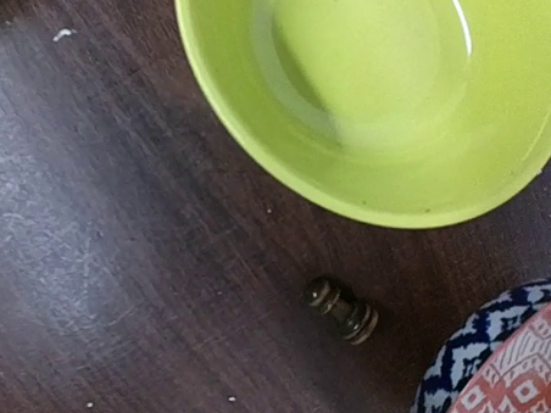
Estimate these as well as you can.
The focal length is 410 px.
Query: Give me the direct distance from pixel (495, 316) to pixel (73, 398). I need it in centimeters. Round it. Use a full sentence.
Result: In the real scene, pixel (495, 316) and pixel (73, 398) are separated by 16 cm, point to point.
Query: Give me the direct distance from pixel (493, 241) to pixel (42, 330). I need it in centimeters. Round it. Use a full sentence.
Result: In the real scene, pixel (493, 241) and pixel (42, 330) are separated by 19 cm, point to point.
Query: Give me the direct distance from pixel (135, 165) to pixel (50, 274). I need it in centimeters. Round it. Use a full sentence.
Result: In the real scene, pixel (135, 165) and pixel (50, 274) are separated by 5 cm, point to point.
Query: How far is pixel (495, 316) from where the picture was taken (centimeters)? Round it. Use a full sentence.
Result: Looking through the camera, pixel (495, 316) is about 12 cm away.
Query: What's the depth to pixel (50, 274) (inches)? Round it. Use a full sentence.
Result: From the viewpoint of this photo, pixel (50, 274) is 5 in away.
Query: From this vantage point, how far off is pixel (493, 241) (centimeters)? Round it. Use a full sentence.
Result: The camera is separated from pixel (493, 241) by 16 cm.
